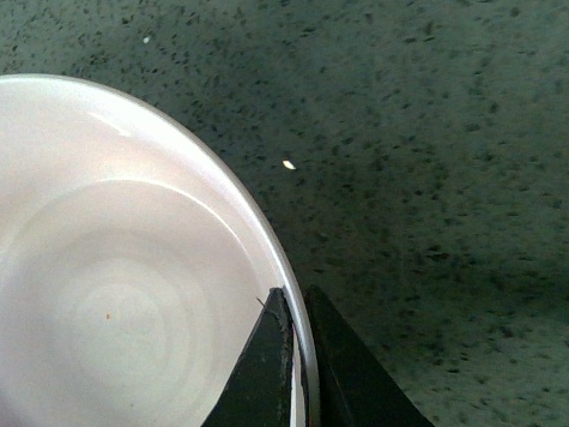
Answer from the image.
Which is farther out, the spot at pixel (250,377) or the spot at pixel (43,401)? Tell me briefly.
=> The spot at pixel (43,401) lies farther out.
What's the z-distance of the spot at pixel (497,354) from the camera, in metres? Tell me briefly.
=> It's about 0.126 meters away.
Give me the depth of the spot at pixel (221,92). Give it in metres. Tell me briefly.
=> About 0.156 meters from the camera.
